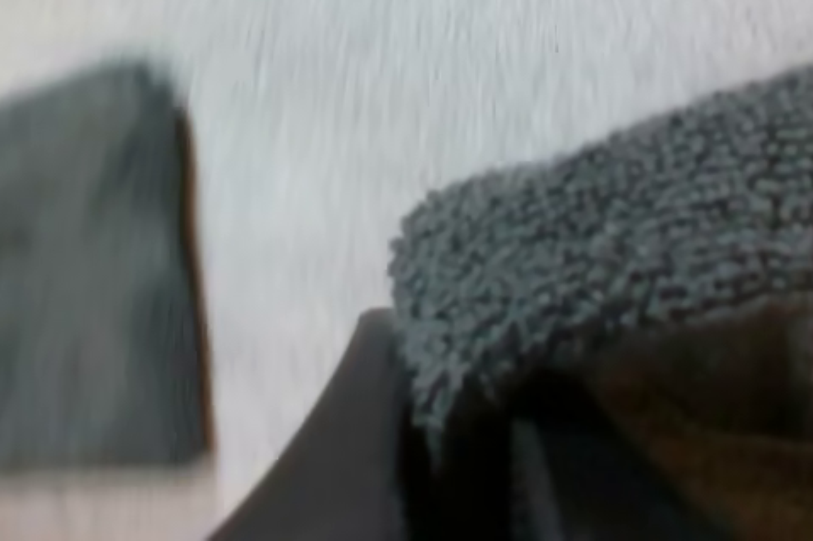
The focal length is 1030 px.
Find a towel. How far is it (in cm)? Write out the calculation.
Pixel: (53, 341)
Edges: (37, 92), (53, 466)
Span in the image = sqrt((53 - 37)^2 + (466 - 92)^2) = 374 px
Physical span: about 15.0 cm
Depth = focal length * physical span / span in the image = 1030 * 15.0 / 374 = 41.3 cm
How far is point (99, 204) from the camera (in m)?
0.387
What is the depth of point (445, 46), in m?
0.328
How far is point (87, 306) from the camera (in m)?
0.383
